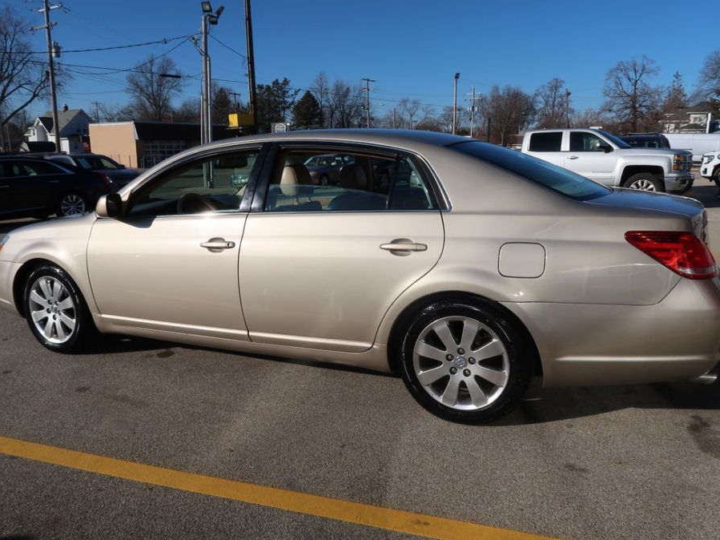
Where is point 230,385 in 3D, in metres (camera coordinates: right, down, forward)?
(-0.87, 0.78, 4.04)

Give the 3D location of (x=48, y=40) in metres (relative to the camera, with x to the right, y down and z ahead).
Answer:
(-19.04, -14.02, 36.84)

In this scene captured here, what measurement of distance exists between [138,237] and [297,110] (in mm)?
75872

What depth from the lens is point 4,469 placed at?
3.02 meters

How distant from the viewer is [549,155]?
14.4 m

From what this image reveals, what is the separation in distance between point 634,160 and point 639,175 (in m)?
0.35

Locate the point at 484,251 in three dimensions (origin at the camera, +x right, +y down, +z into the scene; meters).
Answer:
(0.66, -0.10, 3.17)

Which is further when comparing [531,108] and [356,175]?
[531,108]

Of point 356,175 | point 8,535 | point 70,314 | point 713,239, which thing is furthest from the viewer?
point 713,239

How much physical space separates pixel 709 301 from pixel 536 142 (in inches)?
494

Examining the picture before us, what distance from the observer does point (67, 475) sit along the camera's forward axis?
296 centimetres

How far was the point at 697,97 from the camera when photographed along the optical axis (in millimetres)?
79627

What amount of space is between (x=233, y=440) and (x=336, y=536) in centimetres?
102

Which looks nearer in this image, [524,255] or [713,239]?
[524,255]

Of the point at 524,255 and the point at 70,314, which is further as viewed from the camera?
the point at 70,314

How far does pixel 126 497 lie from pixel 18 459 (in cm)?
77

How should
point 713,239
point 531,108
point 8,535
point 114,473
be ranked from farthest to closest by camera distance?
point 531,108 > point 713,239 > point 114,473 > point 8,535

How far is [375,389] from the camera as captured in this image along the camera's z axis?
3.95m

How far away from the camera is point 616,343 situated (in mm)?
3039

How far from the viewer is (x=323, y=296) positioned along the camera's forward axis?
3.54 m

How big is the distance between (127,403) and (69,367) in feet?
3.01

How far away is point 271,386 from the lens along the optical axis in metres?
4.02

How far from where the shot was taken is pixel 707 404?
11.8ft
